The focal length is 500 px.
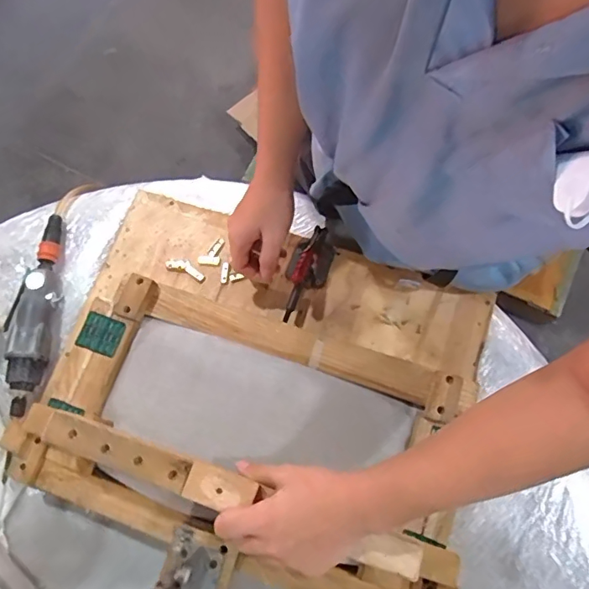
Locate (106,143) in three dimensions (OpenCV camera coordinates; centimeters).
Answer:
(-71.5, -57.5, 189.3)

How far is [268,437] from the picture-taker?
578 millimetres

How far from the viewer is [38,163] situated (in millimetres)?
1739

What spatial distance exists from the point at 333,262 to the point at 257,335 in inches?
6.07

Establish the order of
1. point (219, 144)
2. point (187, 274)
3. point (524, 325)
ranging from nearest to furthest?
point (187, 274) < point (524, 325) < point (219, 144)

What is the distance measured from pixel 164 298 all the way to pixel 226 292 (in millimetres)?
88

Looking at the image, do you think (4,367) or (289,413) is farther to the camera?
(4,367)

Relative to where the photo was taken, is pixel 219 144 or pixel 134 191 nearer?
pixel 134 191

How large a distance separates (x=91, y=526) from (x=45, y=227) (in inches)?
16.60

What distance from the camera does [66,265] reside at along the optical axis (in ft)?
2.40

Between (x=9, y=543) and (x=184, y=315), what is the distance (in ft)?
1.18

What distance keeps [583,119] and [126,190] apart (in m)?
0.67

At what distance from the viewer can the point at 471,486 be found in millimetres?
405

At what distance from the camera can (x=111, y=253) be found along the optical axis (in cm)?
72.7

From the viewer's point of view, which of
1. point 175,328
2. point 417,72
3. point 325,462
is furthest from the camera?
point 175,328

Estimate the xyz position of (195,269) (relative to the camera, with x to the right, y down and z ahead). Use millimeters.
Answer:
(-139, -35, 706)

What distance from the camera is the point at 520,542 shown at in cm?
61.4

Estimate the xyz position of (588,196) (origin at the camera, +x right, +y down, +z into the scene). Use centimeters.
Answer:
(13.7, -4.6, 23.2)

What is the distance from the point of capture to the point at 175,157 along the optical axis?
82.14 inches

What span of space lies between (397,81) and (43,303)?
588mm

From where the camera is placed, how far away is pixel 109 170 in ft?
6.24

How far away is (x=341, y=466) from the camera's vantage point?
1.870ft
